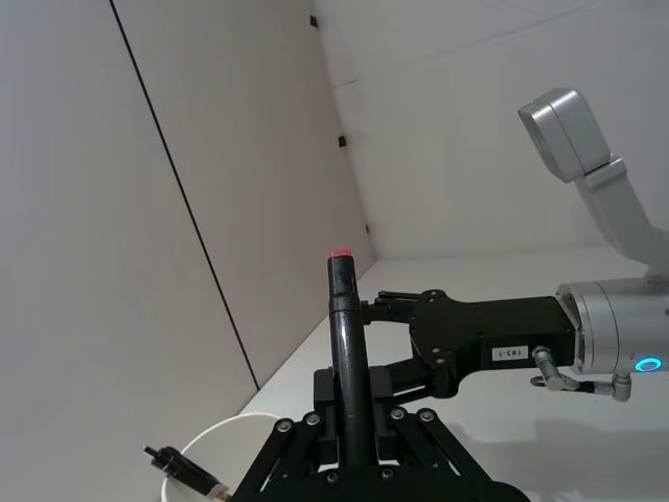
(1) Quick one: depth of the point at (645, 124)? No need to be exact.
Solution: It's about 55 centimetres away.
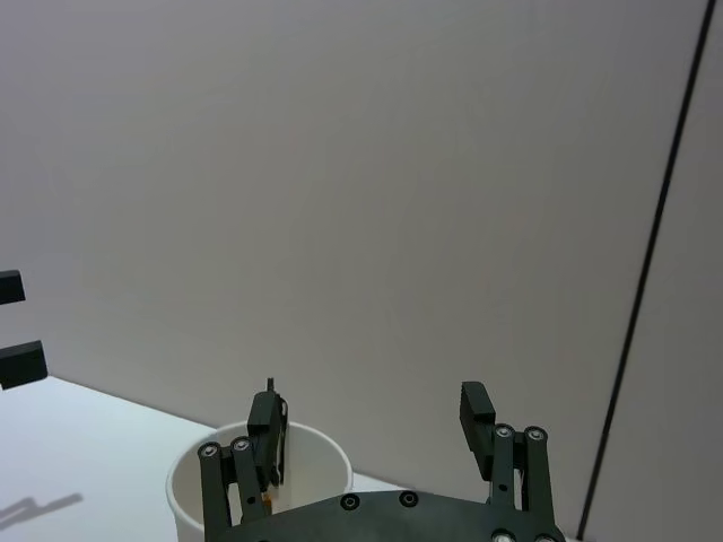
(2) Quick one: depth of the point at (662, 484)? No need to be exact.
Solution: It's about 30 centimetres away.
